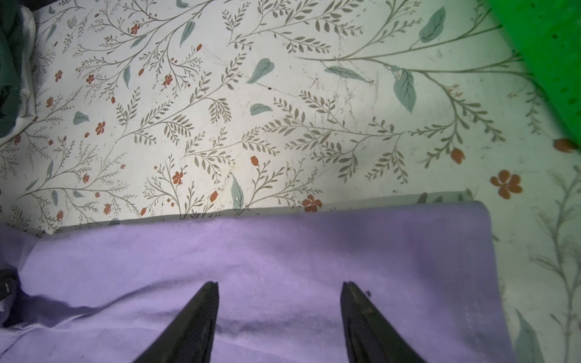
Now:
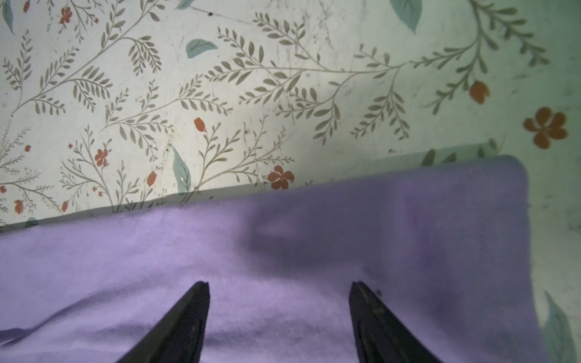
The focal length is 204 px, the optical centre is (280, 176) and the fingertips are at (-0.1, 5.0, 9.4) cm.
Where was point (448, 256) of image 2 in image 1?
[437, 271]
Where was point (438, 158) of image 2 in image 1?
[429, 199]
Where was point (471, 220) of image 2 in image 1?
[453, 245]
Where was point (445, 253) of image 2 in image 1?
[435, 269]
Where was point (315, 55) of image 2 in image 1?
[341, 121]
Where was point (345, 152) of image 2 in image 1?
[361, 189]
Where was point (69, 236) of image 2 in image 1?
[146, 234]
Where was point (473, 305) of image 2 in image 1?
[457, 311]
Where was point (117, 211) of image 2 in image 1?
[184, 218]
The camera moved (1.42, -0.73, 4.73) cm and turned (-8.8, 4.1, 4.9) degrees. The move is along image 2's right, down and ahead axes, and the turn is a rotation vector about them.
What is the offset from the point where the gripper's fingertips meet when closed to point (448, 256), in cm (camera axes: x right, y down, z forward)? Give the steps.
In image 1: (437, 271)
Lens distortion: small
With the camera's turn undone = (437, 271) rotated by (8.8, -4.1, -4.9) degrees = (413, 220)
Parallax in y = 220 - 256 = -36 px
Pixels from centre = 220 - 176 = 44 px
Depth = (focal length · move down - pixels from centre · move ahead) / parallax = (204 · (-0.73) - 44 · 4.73) / (-36) = (-148.92 - 208.12) / (-36) = -357.04 / (-36) = 9.9 cm
Right of the camera ≈ 8.2 cm
Down from the camera ≈ 3.6 cm
Offset = (right, down, depth) - fingertips = (8.2, 3.6, 9.9) - (-0.1, 5.0, 9.4) = (8.3, -1.4, 0.5) cm
If I closed now, would that point be between the fingertips? no
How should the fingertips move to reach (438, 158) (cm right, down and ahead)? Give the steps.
In image 1: (429, 199)
Lens distortion: small
With the camera's turn undone = (429, 199) rotated by (8.8, -4.1, -4.9) degrees = (408, 156)
Parallax in x = 408 - 438 = -30 px
Pixels from centre = 408 - 280 = 128 px
Depth = (focal length · move right - pixels from centre · move ahead) / parallax = (204 · 1.42 - 128 · 4.73) / (-30) = (289.68 - 605.44) / (-30) = -315.76 / (-30) = 10.5 cm
Right of the camera = (x - centre x) · depth / focal length = (438 - 280) · 10.5 / 204 = 8.1 cm
Down from the camera = (y - centre y) · depth / focal length = (158 - 176) · 10.5 / 204 = -0.9 cm
Offset = (right, down, depth) - fingertips = (8.1, -0.9, 10.5) - (-0.1, 5.0, 9.4) = (8.2, -5.9, 1.1) cm
If I closed now, would that point be between the fingertips? no
